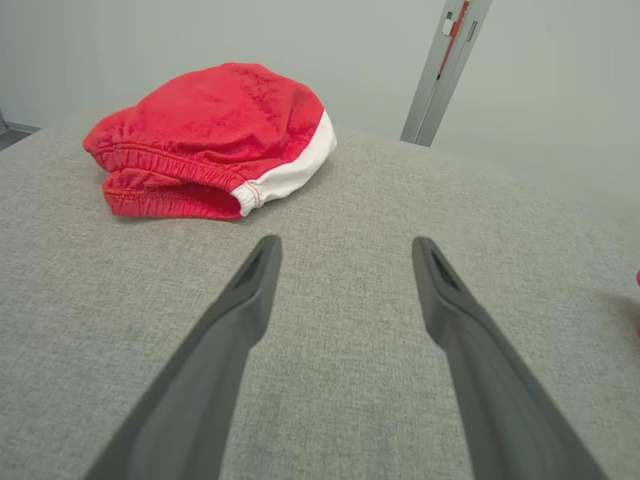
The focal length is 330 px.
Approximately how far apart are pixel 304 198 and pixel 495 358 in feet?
0.705

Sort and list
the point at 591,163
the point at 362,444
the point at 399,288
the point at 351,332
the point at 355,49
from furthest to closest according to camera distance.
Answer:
the point at 591,163
the point at 355,49
the point at 399,288
the point at 351,332
the point at 362,444

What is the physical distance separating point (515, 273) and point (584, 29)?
59.7cm

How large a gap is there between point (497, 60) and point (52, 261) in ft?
2.390

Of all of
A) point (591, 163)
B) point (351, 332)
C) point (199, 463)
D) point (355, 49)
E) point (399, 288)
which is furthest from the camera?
point (591, 163)

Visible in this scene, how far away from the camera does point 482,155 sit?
709 mm

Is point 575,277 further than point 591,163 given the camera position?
No

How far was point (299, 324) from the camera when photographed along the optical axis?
0.185m

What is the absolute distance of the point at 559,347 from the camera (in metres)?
0.197

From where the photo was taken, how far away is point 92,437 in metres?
0.137

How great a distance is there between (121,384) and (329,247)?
0.454 ft

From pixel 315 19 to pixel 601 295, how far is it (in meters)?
0.627

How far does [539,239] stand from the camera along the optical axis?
28.0 cm

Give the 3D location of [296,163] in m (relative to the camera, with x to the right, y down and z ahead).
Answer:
(-0.018, -0.061, 0.256)

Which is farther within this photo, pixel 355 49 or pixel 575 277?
pixel 355 49

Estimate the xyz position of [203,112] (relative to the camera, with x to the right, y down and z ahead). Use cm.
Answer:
(-9.0, -9.8, 24.9)

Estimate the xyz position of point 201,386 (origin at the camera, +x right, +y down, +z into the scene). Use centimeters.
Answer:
(-2.3, 2.9, 6.5)

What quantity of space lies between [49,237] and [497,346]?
0.248 metres

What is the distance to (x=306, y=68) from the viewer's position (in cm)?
65.4

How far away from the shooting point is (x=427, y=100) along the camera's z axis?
655mm

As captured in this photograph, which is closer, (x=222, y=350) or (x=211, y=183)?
(x=222, y=350)

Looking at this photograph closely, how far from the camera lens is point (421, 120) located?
2.246ft

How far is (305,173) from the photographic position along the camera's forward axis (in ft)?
0.851
